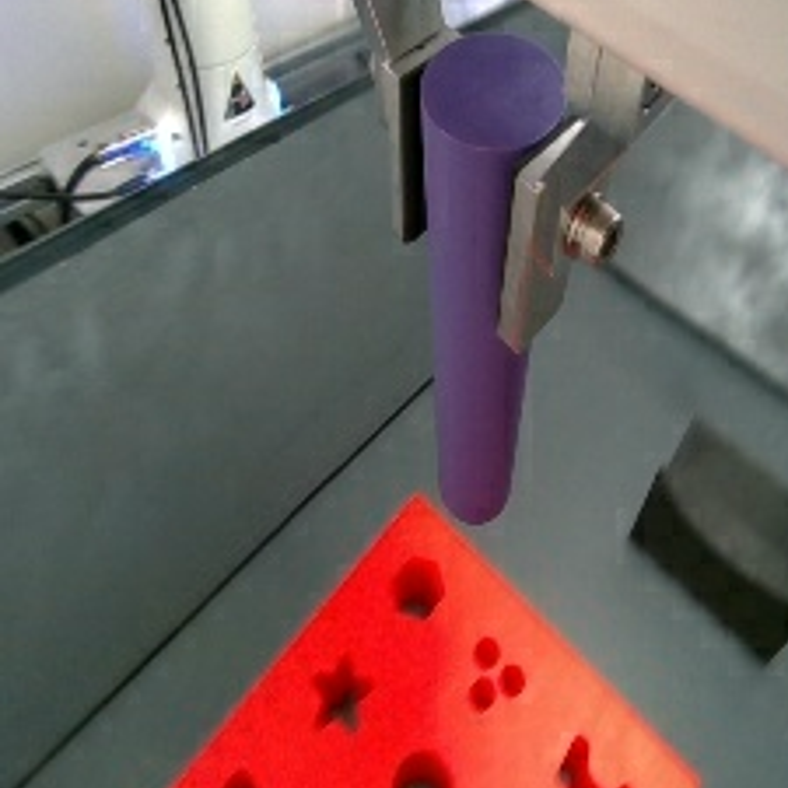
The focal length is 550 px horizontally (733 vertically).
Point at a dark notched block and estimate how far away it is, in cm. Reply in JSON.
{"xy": [751, 523], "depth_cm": 46.8}
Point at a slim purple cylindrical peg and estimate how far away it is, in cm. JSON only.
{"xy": [492, 103], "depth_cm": 12.1}
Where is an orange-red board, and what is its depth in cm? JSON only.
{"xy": [425, 663], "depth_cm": 35.1}
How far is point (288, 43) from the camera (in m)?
0.94
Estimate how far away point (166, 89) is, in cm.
57.9
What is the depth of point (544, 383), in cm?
55.2
